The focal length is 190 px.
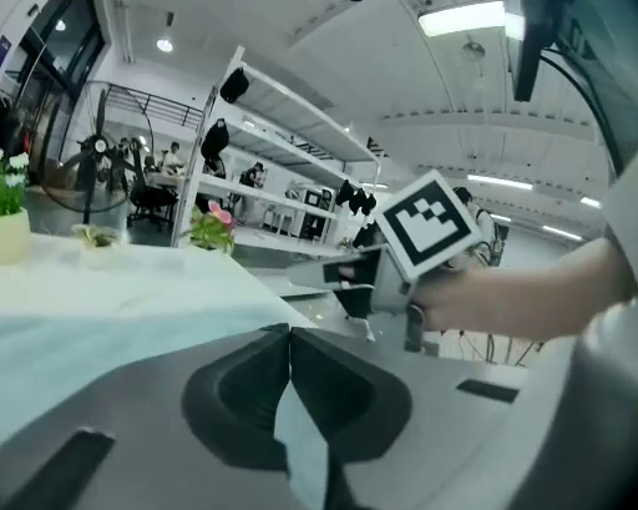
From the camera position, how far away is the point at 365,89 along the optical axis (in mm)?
2061

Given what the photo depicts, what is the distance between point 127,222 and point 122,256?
244.2 centimetres

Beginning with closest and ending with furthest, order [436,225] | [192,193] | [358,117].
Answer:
1. [436,225]
2. [192,193]
3. [358,117]

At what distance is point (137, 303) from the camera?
19.0 cm

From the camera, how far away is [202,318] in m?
0.232

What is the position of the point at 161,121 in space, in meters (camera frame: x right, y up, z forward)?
(-5.057, 4.377, 3.951)

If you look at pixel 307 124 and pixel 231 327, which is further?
pixel 307 124

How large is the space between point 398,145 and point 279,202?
10.697 feet

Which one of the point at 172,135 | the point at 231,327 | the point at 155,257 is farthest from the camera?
the point at 172,135

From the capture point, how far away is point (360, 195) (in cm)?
201.7

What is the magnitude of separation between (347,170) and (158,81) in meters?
7.064

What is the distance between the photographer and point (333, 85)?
6.463 ft

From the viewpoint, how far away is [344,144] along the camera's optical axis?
6.285 feet

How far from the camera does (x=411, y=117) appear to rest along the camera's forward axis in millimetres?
2395

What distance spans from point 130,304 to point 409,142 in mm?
4322

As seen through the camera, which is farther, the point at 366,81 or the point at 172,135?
the point at 172,135

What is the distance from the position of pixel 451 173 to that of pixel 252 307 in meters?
5.063

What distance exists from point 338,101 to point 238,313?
293.2cm

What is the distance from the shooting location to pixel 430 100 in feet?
6.342

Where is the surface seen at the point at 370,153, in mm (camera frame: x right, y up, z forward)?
(643, 1179, 2051)

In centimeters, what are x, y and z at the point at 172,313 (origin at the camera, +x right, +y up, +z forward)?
(-19.9, -8.7, 21.1)

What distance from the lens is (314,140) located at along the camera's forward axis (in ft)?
6.638

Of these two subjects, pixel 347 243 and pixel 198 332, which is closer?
pixel 198 332
